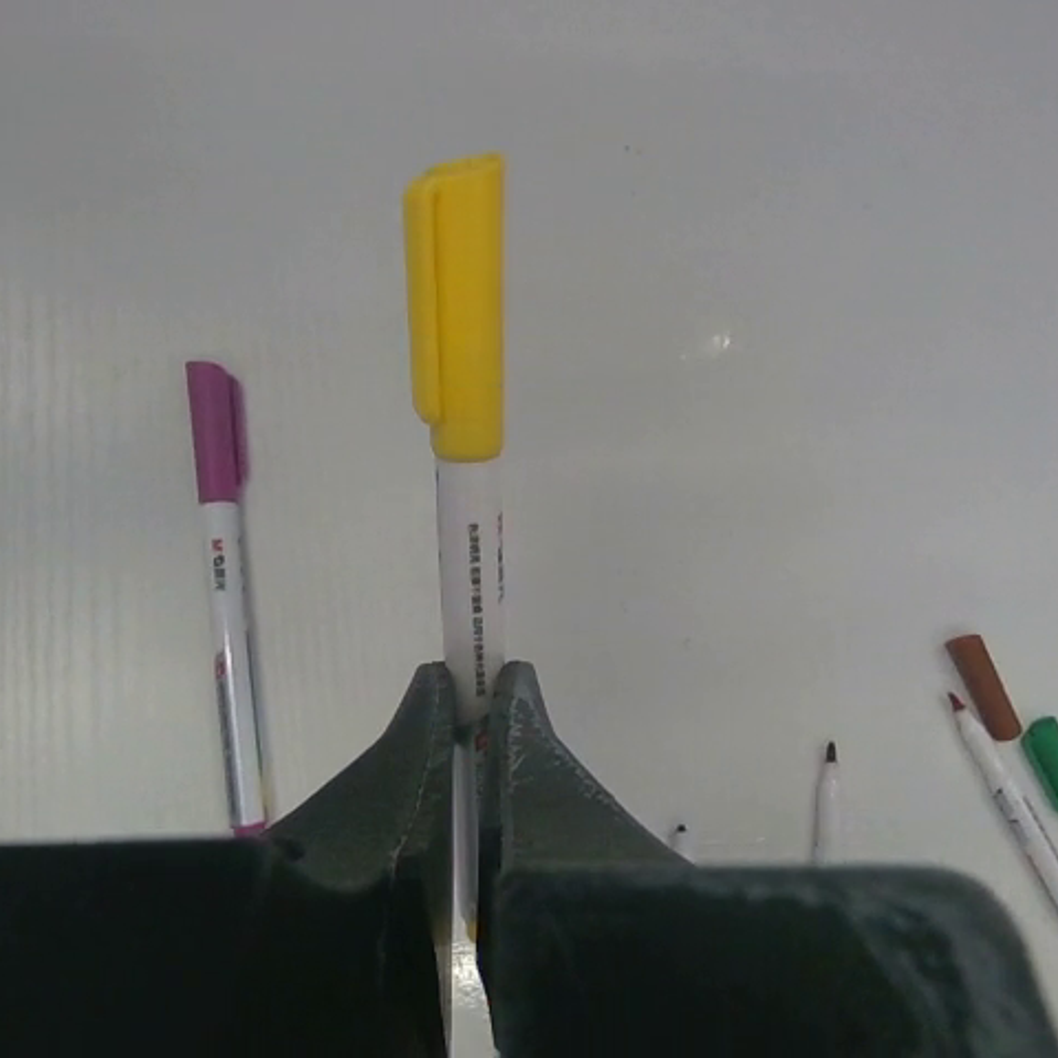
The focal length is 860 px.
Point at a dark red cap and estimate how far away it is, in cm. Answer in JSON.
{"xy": [984, 686], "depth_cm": 30.8}
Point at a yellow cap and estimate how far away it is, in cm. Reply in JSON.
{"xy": [455, 298], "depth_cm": 11.3}
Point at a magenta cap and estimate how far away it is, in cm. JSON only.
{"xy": [214, 435], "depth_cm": 24.6}
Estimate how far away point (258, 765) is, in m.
0.248
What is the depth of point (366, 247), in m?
0.272
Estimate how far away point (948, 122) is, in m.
0.336
